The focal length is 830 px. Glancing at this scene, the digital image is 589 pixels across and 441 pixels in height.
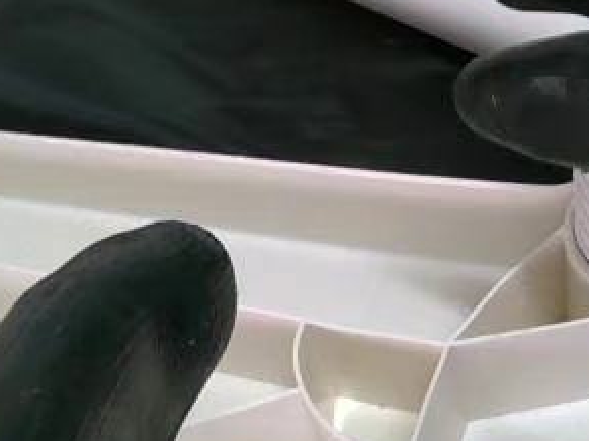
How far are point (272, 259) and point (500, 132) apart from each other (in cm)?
9.7

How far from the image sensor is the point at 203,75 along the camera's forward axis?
12.56 inches

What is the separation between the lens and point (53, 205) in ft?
0.930

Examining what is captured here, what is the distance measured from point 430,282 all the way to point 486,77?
0.074 meters

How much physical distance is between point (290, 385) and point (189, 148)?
10.8 cm

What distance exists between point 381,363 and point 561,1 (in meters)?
0.099

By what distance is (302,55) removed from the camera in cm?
31.2

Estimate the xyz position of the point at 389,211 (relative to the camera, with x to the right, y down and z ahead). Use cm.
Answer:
(2.6, -0.2, 22.0)

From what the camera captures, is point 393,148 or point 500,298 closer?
point 500,298

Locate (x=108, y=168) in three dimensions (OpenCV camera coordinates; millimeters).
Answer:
(-58, -17, 270)

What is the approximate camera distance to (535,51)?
14.6cm

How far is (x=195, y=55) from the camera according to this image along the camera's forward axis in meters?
0.332

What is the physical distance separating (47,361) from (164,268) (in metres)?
0.019

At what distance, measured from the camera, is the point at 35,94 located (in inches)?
13.45

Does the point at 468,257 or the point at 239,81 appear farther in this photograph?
the point at 239,81

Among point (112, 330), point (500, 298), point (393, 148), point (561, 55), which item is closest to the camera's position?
point (112, 330)

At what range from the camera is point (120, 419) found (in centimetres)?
7.2

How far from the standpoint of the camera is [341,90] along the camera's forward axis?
28.6 centimetres

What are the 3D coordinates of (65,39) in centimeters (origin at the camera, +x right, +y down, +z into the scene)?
(-10.0, -8.0, 37.7)

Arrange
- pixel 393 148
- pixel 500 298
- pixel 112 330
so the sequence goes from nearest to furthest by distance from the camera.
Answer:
pixel 112 330
pixel 500 298
pixel 393 148

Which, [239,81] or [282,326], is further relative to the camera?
[239,81]

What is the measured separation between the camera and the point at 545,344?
0.537ft

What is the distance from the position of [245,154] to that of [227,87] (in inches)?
1.84
